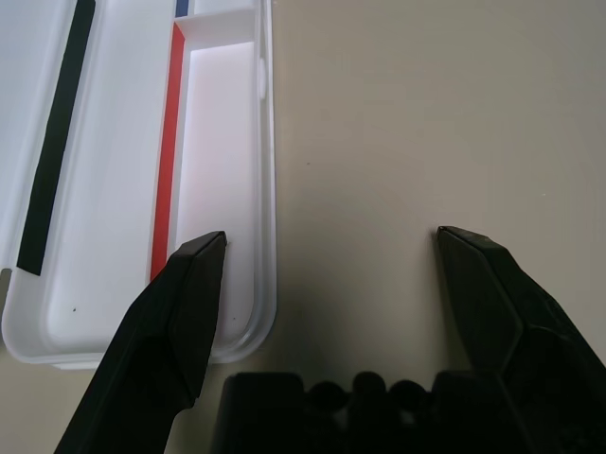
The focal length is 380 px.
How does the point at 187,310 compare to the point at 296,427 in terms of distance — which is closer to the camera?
the point at 296,427

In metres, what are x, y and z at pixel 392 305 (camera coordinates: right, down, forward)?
(0.028, 0.024, 0.115)

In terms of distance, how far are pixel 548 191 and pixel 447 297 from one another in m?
0.05

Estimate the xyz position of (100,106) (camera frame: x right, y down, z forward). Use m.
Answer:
(-0.086, -0.052, 0.159)

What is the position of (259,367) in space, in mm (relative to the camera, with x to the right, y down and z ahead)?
(-13, 43, 115)

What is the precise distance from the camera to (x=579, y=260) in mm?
116

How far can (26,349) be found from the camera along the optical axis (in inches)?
4.86

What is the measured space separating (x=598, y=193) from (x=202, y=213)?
137 millimetres

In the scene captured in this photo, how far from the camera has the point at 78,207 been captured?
5.70 inches

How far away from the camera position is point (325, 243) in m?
0.12

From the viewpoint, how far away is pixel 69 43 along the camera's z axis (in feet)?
0.55

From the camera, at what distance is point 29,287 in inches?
5.20

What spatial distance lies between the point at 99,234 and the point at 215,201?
0.150 feet

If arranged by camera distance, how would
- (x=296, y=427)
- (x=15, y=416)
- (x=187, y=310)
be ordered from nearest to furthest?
(x=296, y=427)
(x=187, y=310)
(x=15, y=416)

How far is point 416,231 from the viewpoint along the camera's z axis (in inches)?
4.79

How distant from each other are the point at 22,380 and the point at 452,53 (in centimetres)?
19.3

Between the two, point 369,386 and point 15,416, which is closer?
point 369,386

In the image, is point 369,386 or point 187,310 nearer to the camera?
point 369,386

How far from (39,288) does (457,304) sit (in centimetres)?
14.2

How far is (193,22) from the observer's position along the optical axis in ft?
0.52

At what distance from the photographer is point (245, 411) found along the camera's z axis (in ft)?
0.20

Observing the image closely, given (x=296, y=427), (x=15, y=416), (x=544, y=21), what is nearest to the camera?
(x=296, y=427)
